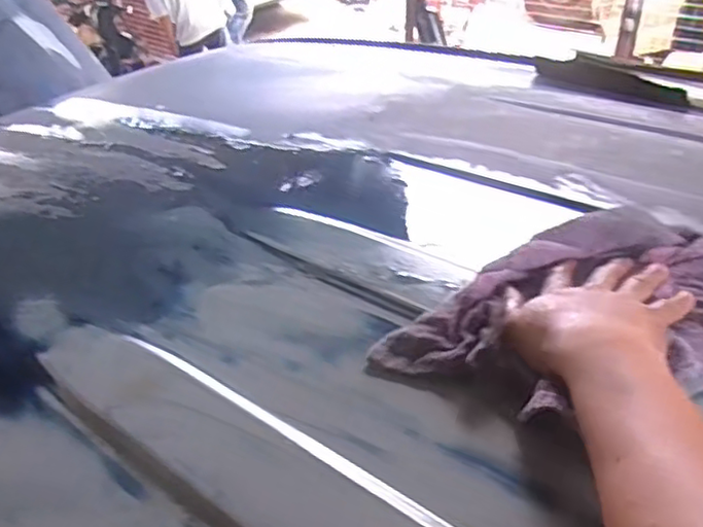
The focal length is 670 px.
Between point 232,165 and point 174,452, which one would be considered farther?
point 232,165

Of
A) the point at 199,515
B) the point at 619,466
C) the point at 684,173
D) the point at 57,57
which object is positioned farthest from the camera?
the point at 57,57

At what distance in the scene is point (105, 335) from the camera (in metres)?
0.55

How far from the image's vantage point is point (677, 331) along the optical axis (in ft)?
1.69

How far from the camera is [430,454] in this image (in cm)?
43.5

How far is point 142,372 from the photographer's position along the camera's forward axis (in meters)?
0.50

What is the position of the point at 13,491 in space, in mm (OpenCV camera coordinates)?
(-225, 152, 421)

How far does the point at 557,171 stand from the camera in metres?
0.75

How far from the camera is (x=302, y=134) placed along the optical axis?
881 mm

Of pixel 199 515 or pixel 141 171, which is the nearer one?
pixel 199 515

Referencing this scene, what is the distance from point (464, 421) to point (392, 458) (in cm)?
5.7

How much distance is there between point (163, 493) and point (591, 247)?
0.40m

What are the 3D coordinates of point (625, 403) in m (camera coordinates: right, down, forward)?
(0.143, 0.075, 0.365)

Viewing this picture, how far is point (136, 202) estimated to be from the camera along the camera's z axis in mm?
750

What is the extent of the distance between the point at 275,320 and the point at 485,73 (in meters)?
0.90

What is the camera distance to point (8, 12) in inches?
87.95

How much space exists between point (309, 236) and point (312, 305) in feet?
0.42

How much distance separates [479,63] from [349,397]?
1.02 m

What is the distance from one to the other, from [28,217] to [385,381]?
0.49 m

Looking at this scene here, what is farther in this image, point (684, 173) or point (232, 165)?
point (232, 165)

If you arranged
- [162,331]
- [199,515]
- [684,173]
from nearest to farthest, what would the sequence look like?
[199,515], [162,331], [684,173]

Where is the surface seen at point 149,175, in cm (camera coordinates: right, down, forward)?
(-24.7, -10.7, 80.1)

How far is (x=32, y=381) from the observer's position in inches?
19.62
